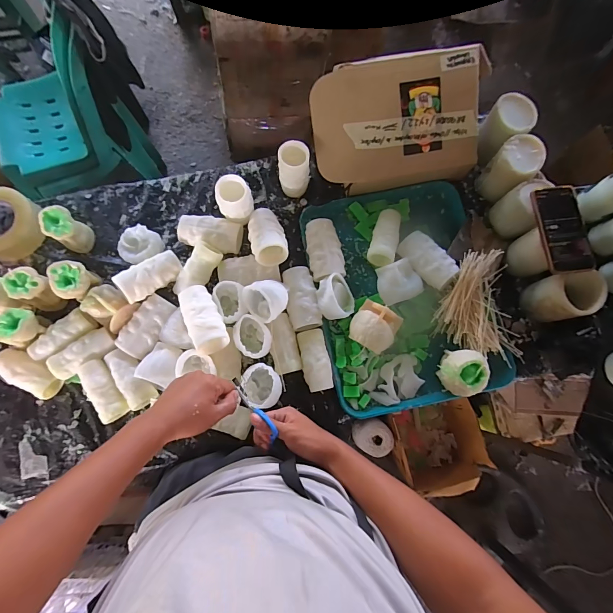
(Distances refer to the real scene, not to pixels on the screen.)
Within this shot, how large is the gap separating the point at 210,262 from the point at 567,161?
141.3 cm

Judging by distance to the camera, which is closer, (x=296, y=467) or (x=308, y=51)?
(x=296, y=467)

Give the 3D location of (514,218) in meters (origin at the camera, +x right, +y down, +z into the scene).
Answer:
(0.390, -0.166, 0.641)

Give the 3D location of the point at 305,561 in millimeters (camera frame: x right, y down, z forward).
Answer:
(-1, 218, 291)

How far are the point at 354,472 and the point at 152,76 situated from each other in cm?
191.2

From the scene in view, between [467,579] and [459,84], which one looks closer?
[467,579]

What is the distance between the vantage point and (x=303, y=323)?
2.102ft

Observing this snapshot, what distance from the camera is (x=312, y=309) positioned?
639 millimetres

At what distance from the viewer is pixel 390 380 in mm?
651

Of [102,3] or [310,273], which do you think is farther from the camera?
[102,3]

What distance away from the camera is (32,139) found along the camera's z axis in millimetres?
1035

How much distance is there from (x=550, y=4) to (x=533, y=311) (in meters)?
1.53

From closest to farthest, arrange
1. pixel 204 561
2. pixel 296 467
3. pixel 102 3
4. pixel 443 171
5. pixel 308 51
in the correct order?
pixel 204 561 < pixel 296 467 < pixel 443 171 < pixel 308 51 < pixel 102 3

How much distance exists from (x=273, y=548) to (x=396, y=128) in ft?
2.19

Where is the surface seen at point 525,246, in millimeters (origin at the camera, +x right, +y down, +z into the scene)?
(407, -112, 633)

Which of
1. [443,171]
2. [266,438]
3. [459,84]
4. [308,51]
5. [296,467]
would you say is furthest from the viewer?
[308,51]

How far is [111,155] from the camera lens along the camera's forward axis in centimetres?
105.0

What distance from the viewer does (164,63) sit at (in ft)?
5.27

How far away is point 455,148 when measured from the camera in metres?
0.66

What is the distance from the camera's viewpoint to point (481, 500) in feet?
3.98

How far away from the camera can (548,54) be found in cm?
144.0

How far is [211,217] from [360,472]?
521 millimetres

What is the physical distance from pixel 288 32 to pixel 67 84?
615mm
